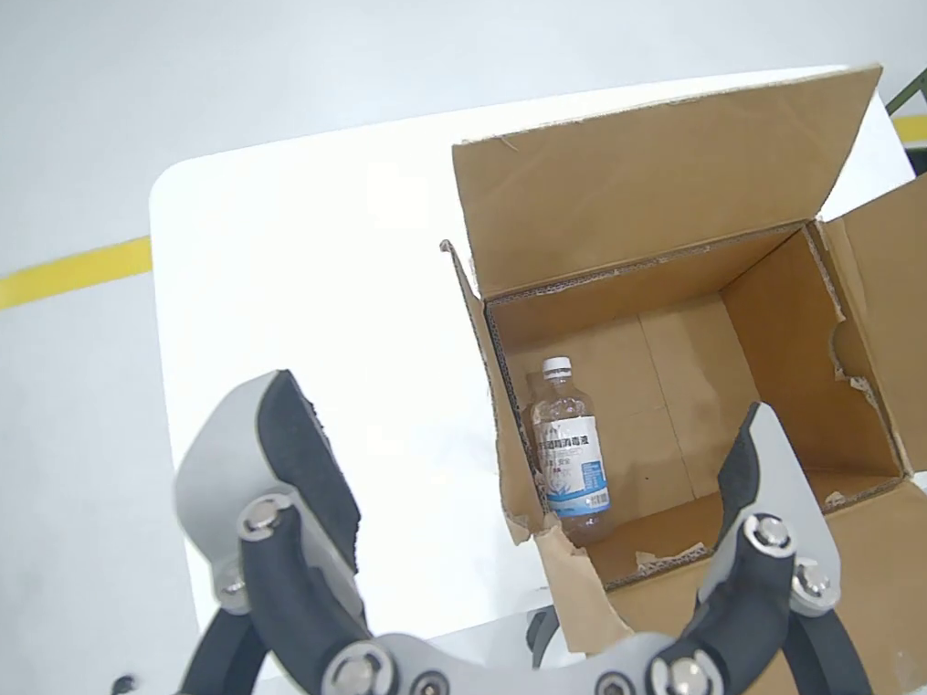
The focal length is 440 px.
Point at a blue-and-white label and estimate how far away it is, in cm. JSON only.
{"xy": [568, 443], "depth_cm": 41.7}
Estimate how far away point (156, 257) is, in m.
0.483
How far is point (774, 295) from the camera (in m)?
0.436
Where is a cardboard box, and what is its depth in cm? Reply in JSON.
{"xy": [658, 246], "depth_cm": 35.1}
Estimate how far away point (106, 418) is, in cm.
102.6
